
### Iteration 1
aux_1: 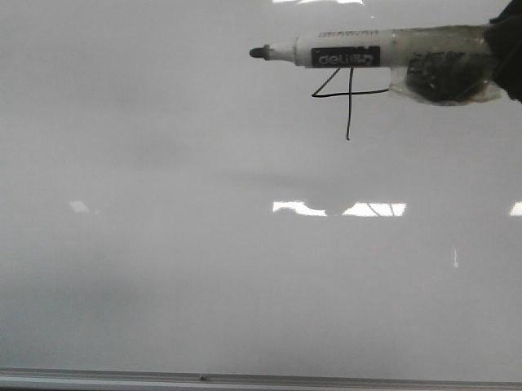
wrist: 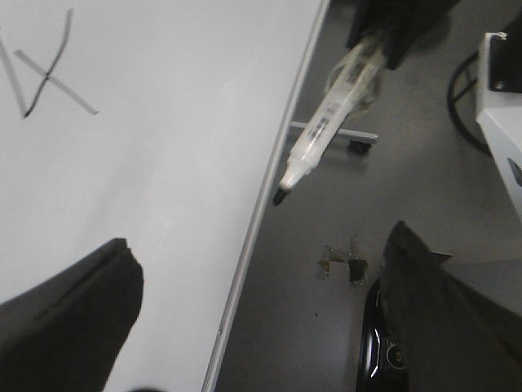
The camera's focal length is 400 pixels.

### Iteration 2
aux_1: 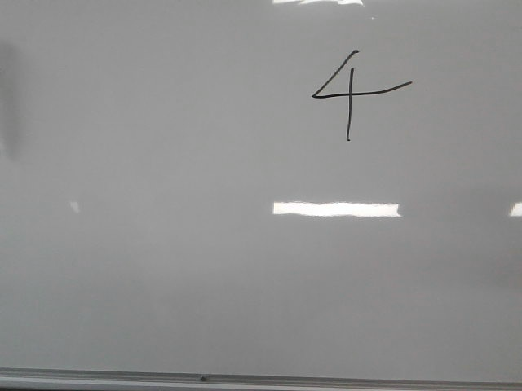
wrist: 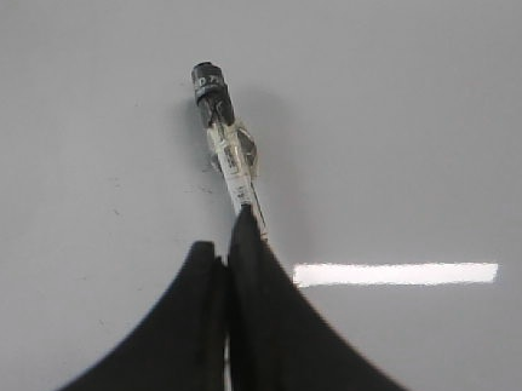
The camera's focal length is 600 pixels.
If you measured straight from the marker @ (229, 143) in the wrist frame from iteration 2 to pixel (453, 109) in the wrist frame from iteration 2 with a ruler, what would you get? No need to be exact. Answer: roughly 145 mm
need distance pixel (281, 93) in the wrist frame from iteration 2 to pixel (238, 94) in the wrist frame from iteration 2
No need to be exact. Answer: Close to 28 mm.
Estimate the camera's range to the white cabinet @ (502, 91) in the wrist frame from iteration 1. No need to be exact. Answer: Its depth is about 426 mm.
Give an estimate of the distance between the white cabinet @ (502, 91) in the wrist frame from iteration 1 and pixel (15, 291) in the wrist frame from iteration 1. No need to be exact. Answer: I'd say 485 mm.
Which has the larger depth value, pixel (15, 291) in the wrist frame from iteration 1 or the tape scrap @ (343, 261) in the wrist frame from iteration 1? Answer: I think the tape scrap @ (343, 261) in the wrist frame from iteration 1.
